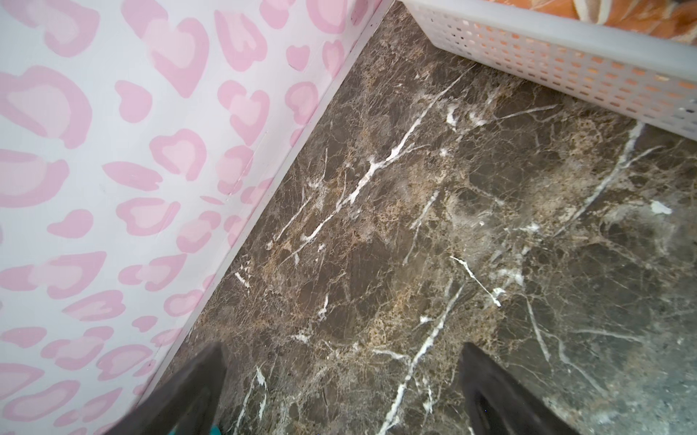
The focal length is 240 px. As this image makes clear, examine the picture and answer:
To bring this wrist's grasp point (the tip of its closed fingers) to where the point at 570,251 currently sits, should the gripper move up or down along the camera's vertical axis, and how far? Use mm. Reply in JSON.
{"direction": "up", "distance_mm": 25}

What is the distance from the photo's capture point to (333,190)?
1.076 feet

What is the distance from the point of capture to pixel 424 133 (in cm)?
28.0

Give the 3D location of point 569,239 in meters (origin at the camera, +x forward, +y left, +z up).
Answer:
(0.201, -0.189, -0.017)

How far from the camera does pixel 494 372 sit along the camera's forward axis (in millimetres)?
75

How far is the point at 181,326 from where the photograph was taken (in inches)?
17.88

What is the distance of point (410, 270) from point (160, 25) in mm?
334

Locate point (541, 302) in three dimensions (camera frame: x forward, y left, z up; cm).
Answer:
(20.2, -16.8, -6.6)

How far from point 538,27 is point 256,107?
0.301 m

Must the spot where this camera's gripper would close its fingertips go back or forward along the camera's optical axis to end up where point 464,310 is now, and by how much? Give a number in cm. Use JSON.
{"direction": "forward", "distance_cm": 13.4}

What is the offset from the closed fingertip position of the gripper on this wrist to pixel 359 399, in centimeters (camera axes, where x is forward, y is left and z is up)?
(16.5, -2.3, -13.0)

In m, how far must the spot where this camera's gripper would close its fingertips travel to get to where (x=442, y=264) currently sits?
0.183

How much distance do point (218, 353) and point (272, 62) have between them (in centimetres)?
33.0

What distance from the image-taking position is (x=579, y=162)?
207 millimetres

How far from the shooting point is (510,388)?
0.069 m

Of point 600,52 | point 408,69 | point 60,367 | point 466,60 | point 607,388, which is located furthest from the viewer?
point 60,367

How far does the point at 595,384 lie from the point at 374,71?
0.363 metres

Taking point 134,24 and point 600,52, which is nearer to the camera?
point 600,52

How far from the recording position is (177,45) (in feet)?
0.818

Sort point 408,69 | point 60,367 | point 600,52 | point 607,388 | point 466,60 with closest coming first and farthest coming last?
point 600,52 → point 607,388 → point 466,60 → point 408,69 → point 60,367

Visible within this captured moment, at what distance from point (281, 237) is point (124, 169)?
0.194 metres

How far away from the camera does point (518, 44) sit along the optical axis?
186 millimetres

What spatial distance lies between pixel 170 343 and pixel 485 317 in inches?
20.69

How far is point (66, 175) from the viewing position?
0.808ft

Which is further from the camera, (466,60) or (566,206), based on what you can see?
(466,60)

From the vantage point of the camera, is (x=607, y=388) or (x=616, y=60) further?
(x=607, y=388)

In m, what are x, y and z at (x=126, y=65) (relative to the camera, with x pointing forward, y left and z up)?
(0.232, 0.203, 0.136)
